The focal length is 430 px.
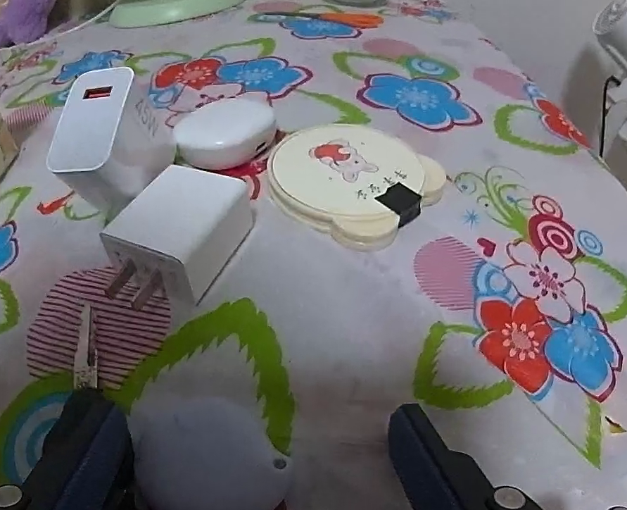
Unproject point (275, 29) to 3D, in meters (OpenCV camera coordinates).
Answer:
(-0.030, -0.215, 0.374)

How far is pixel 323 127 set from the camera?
0.721 feet

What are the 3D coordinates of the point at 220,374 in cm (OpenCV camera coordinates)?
(-2.9, 3.8, 13.2)

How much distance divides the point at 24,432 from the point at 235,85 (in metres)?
0.25

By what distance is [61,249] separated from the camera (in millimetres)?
170

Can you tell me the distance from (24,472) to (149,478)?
47 millimetres

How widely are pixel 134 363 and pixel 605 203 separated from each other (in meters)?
0.25

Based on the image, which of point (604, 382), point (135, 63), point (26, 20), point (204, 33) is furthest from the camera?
point (26, 20)

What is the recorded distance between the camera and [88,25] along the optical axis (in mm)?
468

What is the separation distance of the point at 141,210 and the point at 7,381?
8.3 centimetres

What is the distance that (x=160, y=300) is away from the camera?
0.15 m

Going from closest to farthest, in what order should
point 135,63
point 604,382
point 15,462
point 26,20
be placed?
point 15,462 < point 604,382 < point 135,63 < point 26,20

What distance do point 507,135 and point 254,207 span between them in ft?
0.55

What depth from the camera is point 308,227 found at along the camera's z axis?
0.18 meters

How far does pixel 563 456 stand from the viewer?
0.367 ft

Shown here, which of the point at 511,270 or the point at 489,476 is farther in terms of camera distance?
the point at 511,270

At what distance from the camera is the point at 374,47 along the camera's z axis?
341mm

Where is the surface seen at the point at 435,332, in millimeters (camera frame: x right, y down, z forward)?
(43, 26, 145)

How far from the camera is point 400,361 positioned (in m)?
0.14

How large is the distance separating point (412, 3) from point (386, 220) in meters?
0.45

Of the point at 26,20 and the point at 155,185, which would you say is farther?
the point at 26,20

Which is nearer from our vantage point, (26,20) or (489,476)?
(489,476)

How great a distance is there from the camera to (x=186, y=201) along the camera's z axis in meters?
0.15
